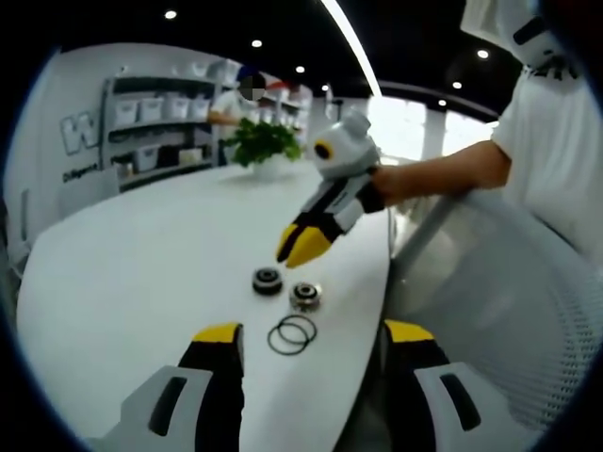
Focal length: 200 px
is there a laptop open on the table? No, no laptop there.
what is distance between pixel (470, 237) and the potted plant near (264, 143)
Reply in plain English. Somewhere around 82.9 cm.
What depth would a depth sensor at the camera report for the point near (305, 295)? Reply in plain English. About 23.9 cm.
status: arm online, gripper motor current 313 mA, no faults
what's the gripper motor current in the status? The gripper motor current is 313 mA.
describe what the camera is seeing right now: A person in white holds a yellow-tipped gripper over small round metal parts and black rings on a white table, with shelves and another person in the background.
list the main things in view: White table, round metal parts, black rings, yellow-tipped gripper, green plant, shelves with bins, two people, grey chair
